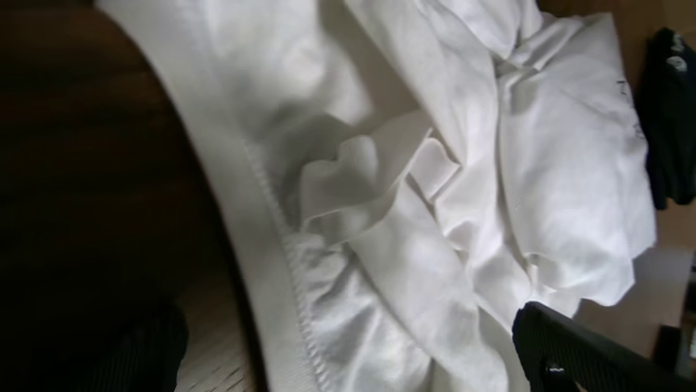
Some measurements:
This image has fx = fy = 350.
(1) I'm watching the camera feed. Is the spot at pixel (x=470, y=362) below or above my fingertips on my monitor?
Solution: Below.
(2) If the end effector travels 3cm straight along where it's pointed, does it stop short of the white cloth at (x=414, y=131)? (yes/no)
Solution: Yes.
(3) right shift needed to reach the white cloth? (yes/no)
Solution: Yes.
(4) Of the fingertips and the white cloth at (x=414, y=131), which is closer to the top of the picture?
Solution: The white cloth at (x=414, y=131).
